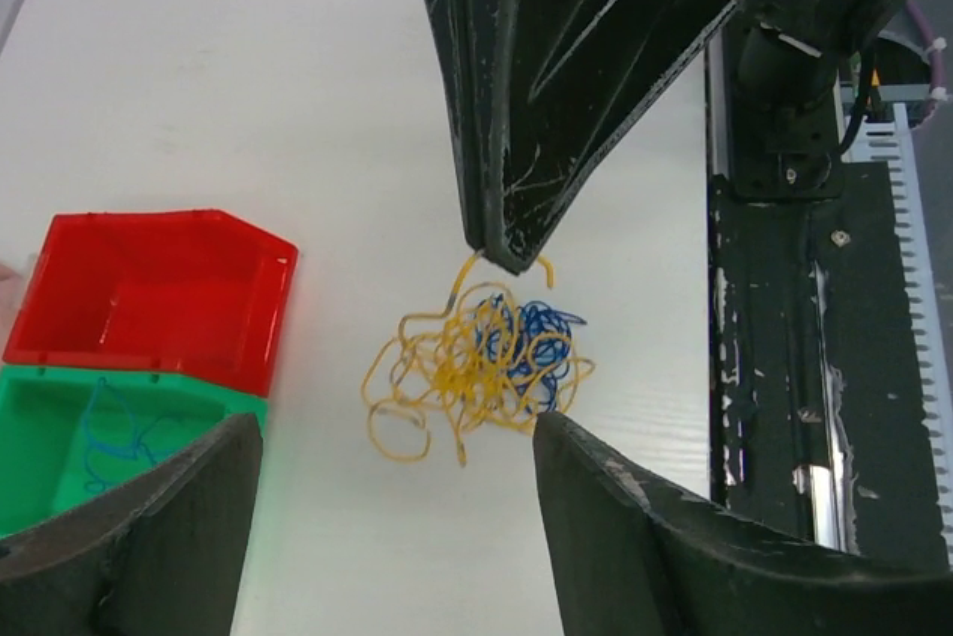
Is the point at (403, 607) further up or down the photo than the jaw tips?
The point at (403, 607) is further down in the photo.

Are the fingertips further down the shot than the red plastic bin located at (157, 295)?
Yes.

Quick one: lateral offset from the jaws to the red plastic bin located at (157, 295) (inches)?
Maybe 7.9 in left.

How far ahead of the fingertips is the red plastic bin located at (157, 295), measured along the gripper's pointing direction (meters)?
0.291 m in the pointing direction.

